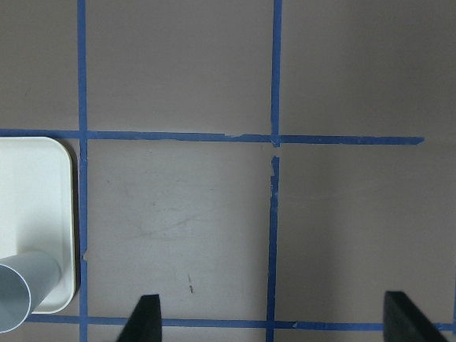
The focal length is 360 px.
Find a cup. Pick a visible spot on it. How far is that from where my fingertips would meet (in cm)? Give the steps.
Where the fingertips would meet: pixel (270, 301), depth ≈ 16.0 cm
Cup: pixel (27, 281), depth ≈ 38.8 cm
Forward = object depth - fingertip depth = 38.8 - 16.0 = 22.8 cm
Right of the fingertips ≈ -24.1 cm
Down from the fingertips ≈ 6.1 cm
Distance = √(forward² + right² + down²) = √(22.8² + (-24.1)² + 6.1²) = 33.7 cm
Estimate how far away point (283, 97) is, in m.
0.453
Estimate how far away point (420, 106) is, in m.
0.453
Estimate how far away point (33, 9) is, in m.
0.446
